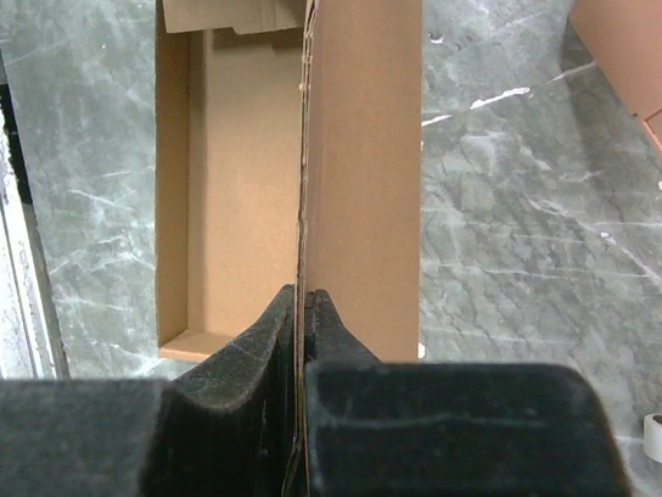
The camera's distance to the paper box at pixel (230, 182) comes out to 0.277 m.
Judging by eye, the surface at (72, 234) is 0.314 m from the camera.
A straight line from the surface at (583, 65) to the paper box at pixel (230, 182) would be 0.199 m long.
The distance between the lens and the surface at (654, 162) is 0.235 m.
Looking through the camera, the surface at (533, 479) is about 0.029 m away.
